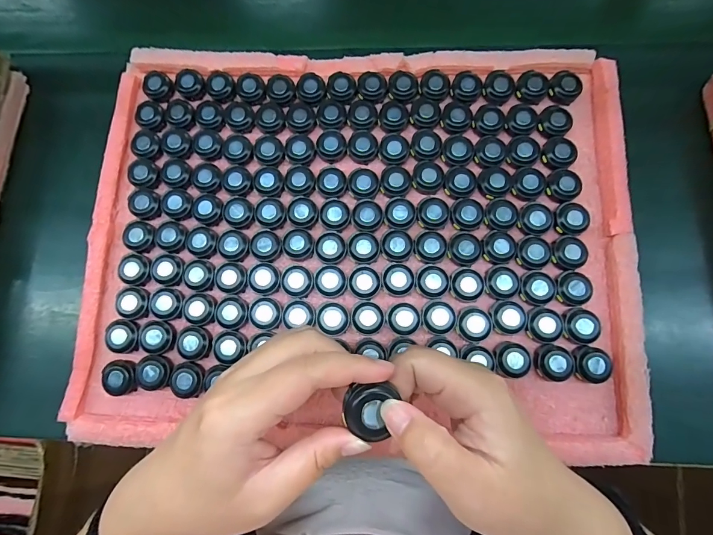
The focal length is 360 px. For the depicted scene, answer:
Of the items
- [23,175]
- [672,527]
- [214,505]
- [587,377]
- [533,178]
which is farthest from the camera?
[672,527]

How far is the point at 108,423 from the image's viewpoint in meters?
0.311

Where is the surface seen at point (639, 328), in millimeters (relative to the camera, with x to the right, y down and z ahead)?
(236, 51, 299)

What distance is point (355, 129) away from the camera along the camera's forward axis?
1.156 feet

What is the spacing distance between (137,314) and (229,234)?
0.109 metres

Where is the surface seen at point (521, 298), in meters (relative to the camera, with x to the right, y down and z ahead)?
(0.146, 0.027, 0.316)

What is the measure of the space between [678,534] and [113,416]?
0.808 m

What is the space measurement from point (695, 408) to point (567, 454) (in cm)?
13.6

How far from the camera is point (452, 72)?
1.170 feet

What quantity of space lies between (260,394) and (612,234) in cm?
32.6

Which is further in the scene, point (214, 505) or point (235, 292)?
point (235, 292)

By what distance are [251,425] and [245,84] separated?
1.088ft

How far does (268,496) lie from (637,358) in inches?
11.91

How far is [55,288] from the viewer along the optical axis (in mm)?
425

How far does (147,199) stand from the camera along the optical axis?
341mm

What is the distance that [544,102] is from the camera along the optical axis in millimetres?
354

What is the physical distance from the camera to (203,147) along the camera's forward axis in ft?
1.153

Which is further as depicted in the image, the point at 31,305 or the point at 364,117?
the point at 31,305

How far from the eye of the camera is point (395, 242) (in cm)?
32.5

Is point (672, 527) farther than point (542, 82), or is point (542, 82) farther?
point (672, 527)

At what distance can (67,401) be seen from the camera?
1.035 feet

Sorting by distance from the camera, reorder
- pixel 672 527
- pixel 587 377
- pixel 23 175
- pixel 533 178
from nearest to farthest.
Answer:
pixel 587 377 < pixel 533 178 < pixel 23 175 < pixel 672 527

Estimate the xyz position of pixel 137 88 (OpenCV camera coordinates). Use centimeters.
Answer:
(-22.8, -18.7, 37.4)
